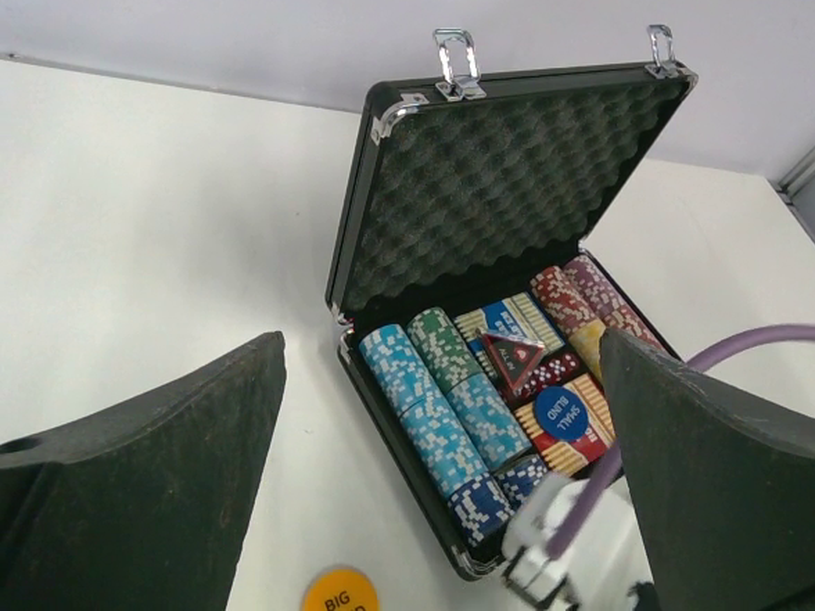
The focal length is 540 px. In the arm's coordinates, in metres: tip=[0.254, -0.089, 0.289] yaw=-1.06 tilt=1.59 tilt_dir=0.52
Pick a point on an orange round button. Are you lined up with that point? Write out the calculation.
Orange round button: at (343, 589)
Going straight down, the gripper lands at: (323, 575)
Gap right in the picture ≈ 0.013 m
Gap up in the picture ≈ -0.007 m
Picture right, in the arm's axes = (cos(yaw), sin(yaw)) = (cos(-1.06), sin(-1.06)) = (0.489, -0.872)
Picture up, in the arm's axes = (-sin(yaw), cos(yaw)) = (0.872, 0.489)
Move = gap right × picture right + gap up × picture up = 0.013 × (0.489, -0.872) + (-0.007) × (0.872, 0.489) = (0.000, -0.015) m
Target = tip + move = (0.254, -0.089) + (0.000, -0.015) = (0.254, -0.104) m
Length of the move = √(0.000² + (-0.015)²) = 0.015 m
Lined up (within 0.02 m)? 0.015 < 0.02, so yes
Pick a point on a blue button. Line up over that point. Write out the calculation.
Blue button: at (562, 416)
Going straight down, the gripper lands at: (323, 575)
Gap right in the picture ≈ 0.173 m
Gap up in the picture ≈ 0.123 m
Picture right, in the arm's axes = (cos(yaw), sin(yaw)) = (cos(-1.06), sin(-1.06)) = (0.489, -0.872)
Picture up, in the arm's axes = (-sin(yaw), cos(yaw)) = (0.872, 0.489)
Move = gap right × picture right + gap up × picture up = 0.173 × (0.489, -0.872) + 0.123 × (0.872, 0.489) = (0.192, -0.091) m
Target = tip + move = (0.254, -0.089) + (0.192, -0.091) = (0.446, -0.180) m
Length of the move = √(0.192² + (-0.091)²) = 0.212 m
Lined up before the move (within 0.02 m)? 0.212 ≥ 0.02, so no
